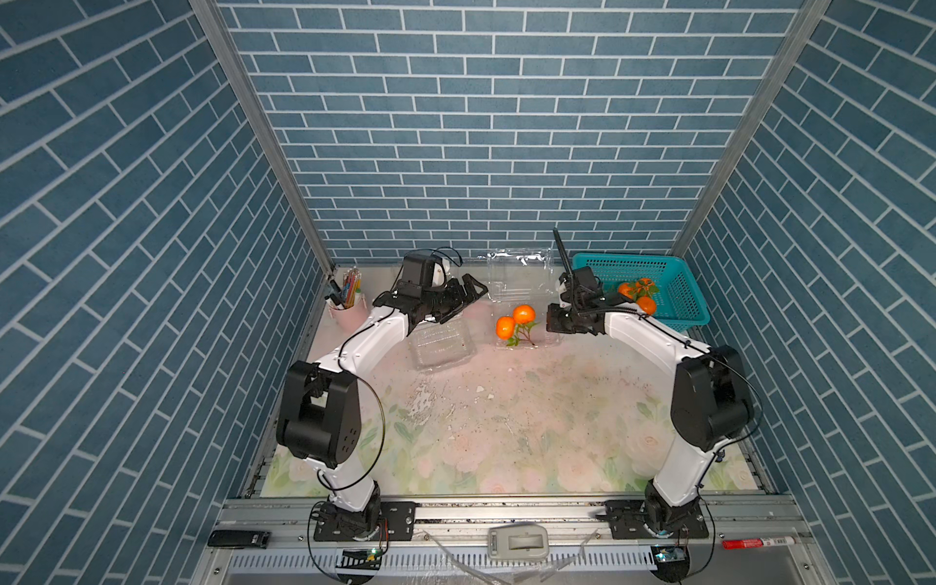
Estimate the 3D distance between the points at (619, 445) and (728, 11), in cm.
96.2
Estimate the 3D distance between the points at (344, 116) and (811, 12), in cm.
101.8
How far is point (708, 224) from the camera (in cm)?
108.2
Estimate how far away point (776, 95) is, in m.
0.83
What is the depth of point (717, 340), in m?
1.04
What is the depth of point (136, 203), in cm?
57.6
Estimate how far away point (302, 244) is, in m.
1.12
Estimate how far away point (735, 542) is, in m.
0.71
